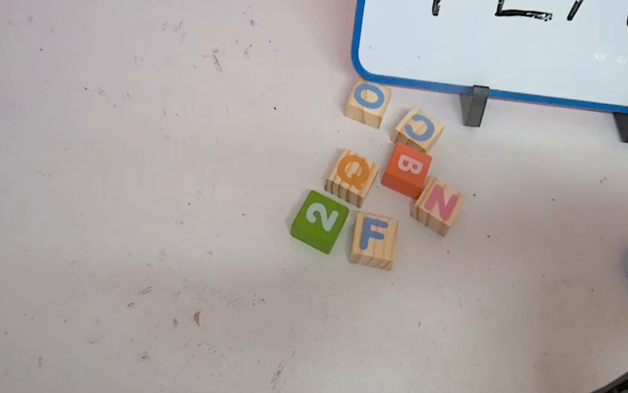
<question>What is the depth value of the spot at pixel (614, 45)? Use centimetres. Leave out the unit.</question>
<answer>39.5</answer>
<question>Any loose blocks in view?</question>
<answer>yes</answer>
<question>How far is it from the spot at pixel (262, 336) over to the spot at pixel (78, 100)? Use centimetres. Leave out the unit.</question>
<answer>21.0</answer>
